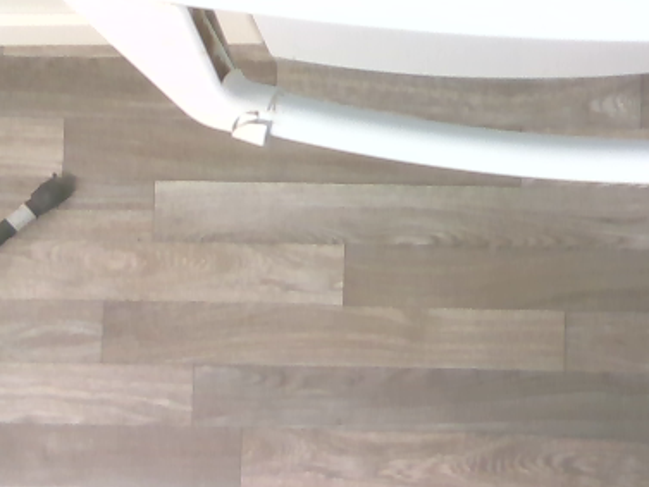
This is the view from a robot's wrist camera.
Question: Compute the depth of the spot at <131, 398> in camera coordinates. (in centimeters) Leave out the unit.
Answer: 119.6

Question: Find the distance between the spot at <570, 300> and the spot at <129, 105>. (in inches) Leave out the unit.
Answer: 21.7

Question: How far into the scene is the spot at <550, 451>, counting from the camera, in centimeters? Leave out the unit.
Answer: 115.8

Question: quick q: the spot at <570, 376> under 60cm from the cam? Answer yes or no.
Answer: No.

